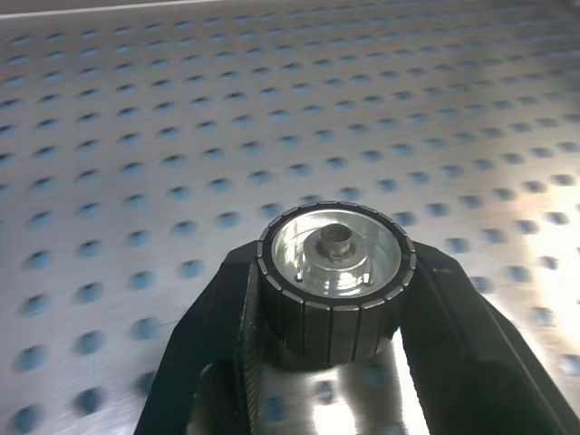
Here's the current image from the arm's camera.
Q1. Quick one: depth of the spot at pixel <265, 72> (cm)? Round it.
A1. 16 centimetres

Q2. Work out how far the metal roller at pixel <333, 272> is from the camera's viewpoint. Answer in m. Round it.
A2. 0.09 metres

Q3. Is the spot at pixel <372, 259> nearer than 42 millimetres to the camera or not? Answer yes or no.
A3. no

